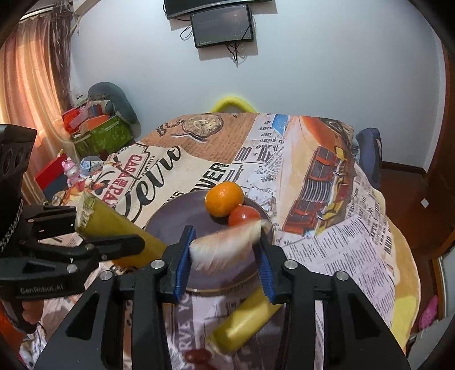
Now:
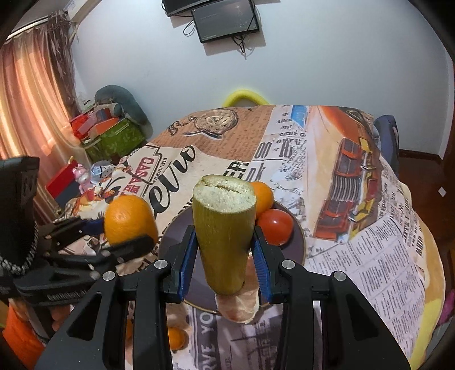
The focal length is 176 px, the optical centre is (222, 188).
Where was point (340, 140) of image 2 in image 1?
[316, 147]
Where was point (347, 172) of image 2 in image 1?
[319, 177]
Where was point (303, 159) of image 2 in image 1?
[278, 163]
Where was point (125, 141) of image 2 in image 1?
[114, 139]
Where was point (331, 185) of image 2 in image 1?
[303, 187]
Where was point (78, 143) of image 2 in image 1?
[68, 137]
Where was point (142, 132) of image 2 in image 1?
[131, 132]
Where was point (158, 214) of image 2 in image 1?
[143, 206]
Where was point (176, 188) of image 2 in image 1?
[161, 184]
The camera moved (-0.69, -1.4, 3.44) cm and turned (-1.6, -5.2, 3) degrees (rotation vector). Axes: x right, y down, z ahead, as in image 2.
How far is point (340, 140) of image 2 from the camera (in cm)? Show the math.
Same point in image 1: (316, 147)
Lens distortion: too large to triangulate
Estimated depth ≈ 30.5 cm
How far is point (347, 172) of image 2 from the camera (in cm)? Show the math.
Same point in image 1: (319, 177)
Lens distortion: too large to triangulate
Estimated depth ≈ 26.2 cm
